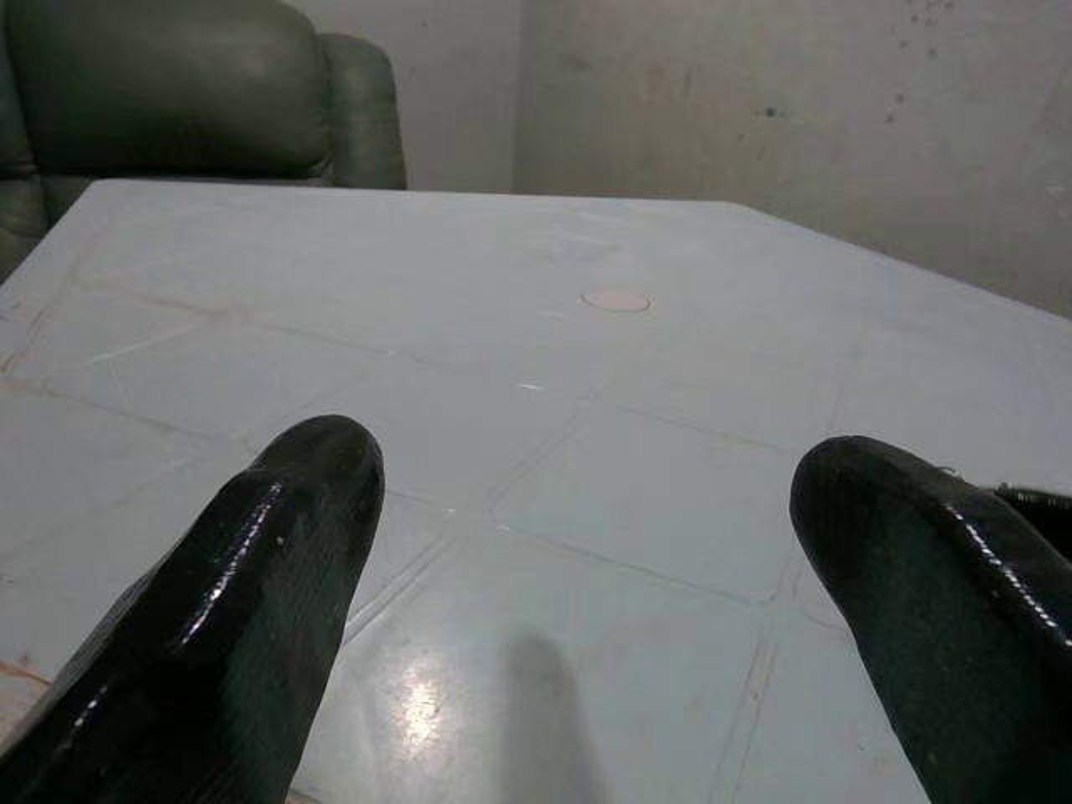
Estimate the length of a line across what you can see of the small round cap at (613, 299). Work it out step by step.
Physical span ≈ 4.9 cm
Edges: (583, 296), (650, 304)
Span in pixels = √((650 − 583)² + (304 − 296)²) = 67 px
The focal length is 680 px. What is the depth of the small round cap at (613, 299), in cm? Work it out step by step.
Depth = focal length × physical span / span in pixels = 680 × 4.9 / 67 = 49.7 cm
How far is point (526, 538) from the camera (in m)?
0.246
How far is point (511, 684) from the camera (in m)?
0.190
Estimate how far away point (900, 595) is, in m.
0.079
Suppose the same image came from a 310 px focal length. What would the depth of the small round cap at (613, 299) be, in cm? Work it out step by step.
Depth = focal length × physical span / span in pixels = 310 × 4.9 / 67 = 22.7 cm
